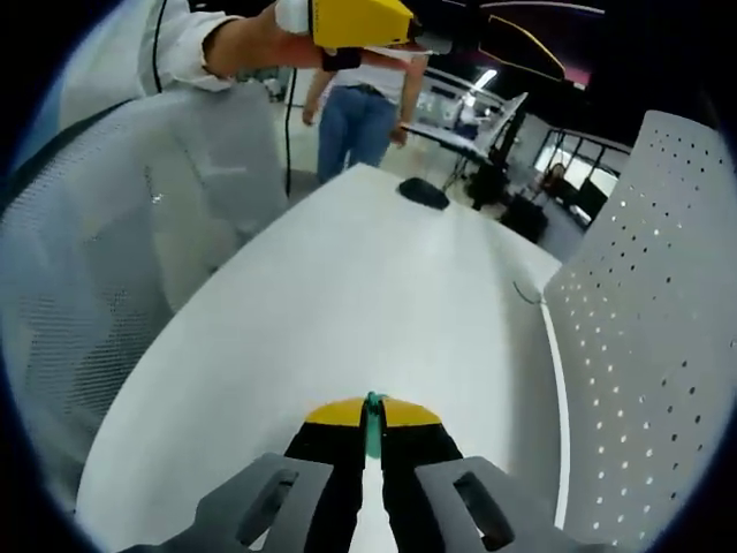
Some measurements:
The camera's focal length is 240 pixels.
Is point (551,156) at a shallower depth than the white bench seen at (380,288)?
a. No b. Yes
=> a. No
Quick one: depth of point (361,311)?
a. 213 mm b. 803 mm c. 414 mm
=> a. 213 mm
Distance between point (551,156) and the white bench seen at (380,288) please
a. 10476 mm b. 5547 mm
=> b. 5547 mm
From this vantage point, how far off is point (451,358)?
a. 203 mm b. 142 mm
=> a. 203 mm
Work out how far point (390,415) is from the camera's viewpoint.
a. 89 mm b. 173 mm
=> a. 89 mm
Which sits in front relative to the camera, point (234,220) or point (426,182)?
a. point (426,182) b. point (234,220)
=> b. point (234,220)
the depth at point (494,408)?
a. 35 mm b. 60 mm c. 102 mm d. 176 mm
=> d. 176 mm
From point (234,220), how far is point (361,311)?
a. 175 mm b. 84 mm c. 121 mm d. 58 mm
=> a. 175 mm
